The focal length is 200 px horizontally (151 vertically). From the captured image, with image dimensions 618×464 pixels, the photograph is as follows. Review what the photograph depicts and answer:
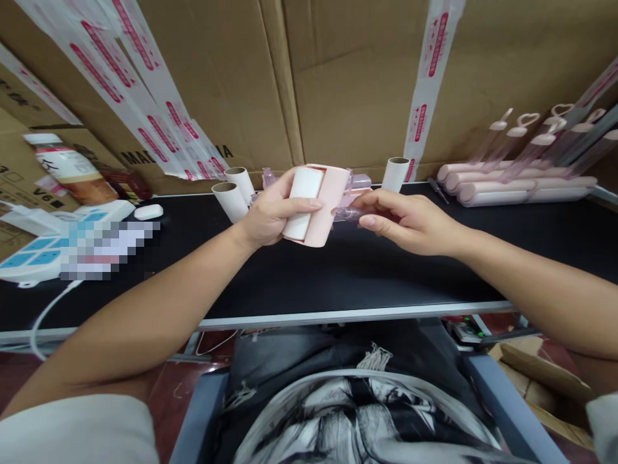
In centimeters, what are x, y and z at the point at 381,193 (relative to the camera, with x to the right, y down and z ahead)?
(7.6, -5.3, 20.9)

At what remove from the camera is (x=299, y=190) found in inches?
8.70

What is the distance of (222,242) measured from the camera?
9.20 inches

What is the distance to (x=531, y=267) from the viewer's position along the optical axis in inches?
7.82

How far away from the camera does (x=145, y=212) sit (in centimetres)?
44.8

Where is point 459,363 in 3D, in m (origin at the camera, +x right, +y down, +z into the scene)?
(0.295, 0.339, 0.388)

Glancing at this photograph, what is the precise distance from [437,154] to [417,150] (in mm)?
53

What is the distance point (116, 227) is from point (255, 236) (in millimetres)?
326

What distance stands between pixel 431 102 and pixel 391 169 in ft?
0.53

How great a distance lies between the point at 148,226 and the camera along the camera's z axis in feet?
1.32

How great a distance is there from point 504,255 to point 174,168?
606mm

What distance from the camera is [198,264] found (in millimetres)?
229

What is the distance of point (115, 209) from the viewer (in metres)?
0.45

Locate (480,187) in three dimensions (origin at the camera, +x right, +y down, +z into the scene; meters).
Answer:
(0.328, -0.112, 0.372)

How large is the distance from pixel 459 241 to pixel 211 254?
0.867 feet

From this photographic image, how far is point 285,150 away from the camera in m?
0.43

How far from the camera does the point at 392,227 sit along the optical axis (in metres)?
0.21
